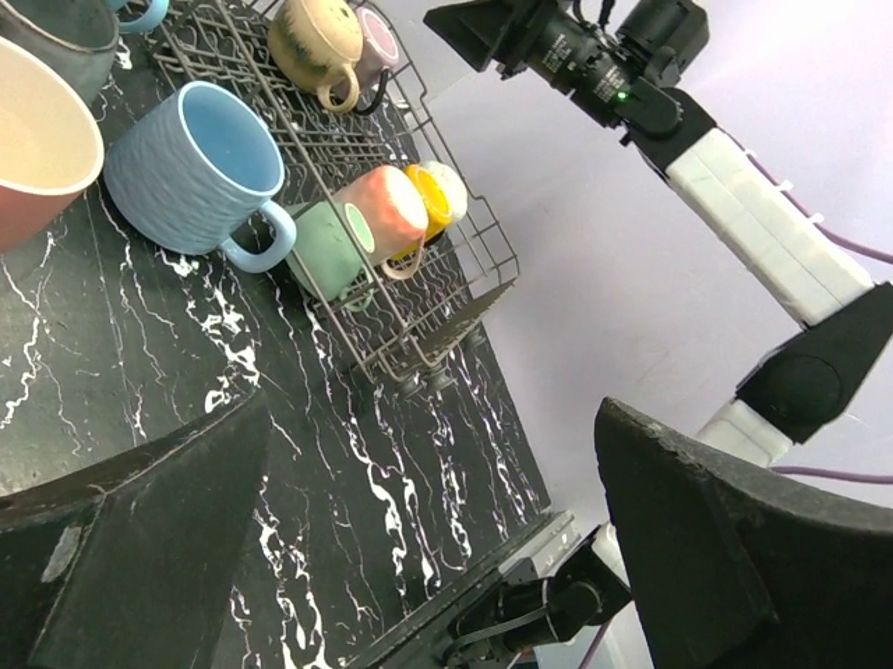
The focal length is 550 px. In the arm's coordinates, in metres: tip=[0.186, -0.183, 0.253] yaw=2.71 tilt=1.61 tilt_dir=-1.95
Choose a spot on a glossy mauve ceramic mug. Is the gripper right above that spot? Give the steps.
Glossy mauve ceramic mug: pixel (50, 140)
Where the gripper would land: (6, 586)
Offset right in the picture ≈ -0.107 m (measured in the arm's xy plane; from this camera angle, the point appears right of the landing spot)
Offset up in the picture ≈ 0.164 m
Picture right, in the arm's axes = (cos(yaw), sin(yaw)) = (cos(2.71), sin(2.71)) = (-0.908, 0.418)
Picture up, in the arm's axes = (-sin(yaw), cos(yaw)) = (-0.418, -0.908)
Move = offset right × picture right + offset up × picture up = -0.107 × (-0.908, 0.418) + 0.164 × (-0.418, -0.908) = (0.029, -0.194) m
New position = tip + move = (0.186, -0.183) + (0.029, -0.194) = (0.215, -0.377) m
Length of the move = √(0.029² + (-0.194)²) = 0.196 m
Lined up (within 0.02 m)? 0.196 ≥ 0.02, so no
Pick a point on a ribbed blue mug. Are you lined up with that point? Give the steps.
Ribbed blue mug: pixel (187, 174)
Where the gripper would land: (6, 586)
Offset right in the picture ≈ -0.044 m (measured in the arm's xy plane; from this camera angle, the point appears right of the landing spot)
Offset up in the picture ≈ 0.232 m
Picture right, in the arm's axes = (cos(yaw), sin(yaw)) = (cos(2.71), sin(2.71)) = (-0.908, 0.418)
Picture up, in the arm's axes = (-sin(yaw), cos(yaw)) = (-0.418, -0.908)
Move = offset right × picture right + offset up × picture up = -0.044 × (-0.908, 0.418) + 0.232 × (-0.418, -0.908) = (-0.057, -0.229) m
New position = tip + move = (0.186, -0.183) + (-0.057, -0.229) = (0.129, -0.412) m
Length of the move = √((-0.057)² + (-0.229)²) = 0.236 m
Lined up (within 0.02 m)? 0.236 ≥ 0.02, so no
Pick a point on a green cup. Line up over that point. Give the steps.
Green cup: pixel (332, 261)
Where the gripper would land: (6, 586)
Offset right in the picture ≈ 0.092 m
Offset up in the picture ≈ 0.290 m
Picture right, in the arm's axes = (cos(yaw), sin(yaw)) = (cos(2.71), sin(2.71)) = (-0.908, 0.418)
Picture up, in the arm's axes = (-sin(yaw), cos(yaw)) = (-0.418, -0.908)
Move = offset right × picture right + offset up × picture up = 0.092 × (-0.908, 0.418) + 0.290 × (-0.418, -0.908) = (-0.205, -0.225) m
New position = tip + move = (0.186, -0.183) + (-0.205, -0.225) = (-0.019, -0.408) m
Length of the move = √((-0.205)² + (-0.225)²) = 0.304 m
Lined up before the move (within 0.02 m)? 0.304 ≥ 0.02, so no
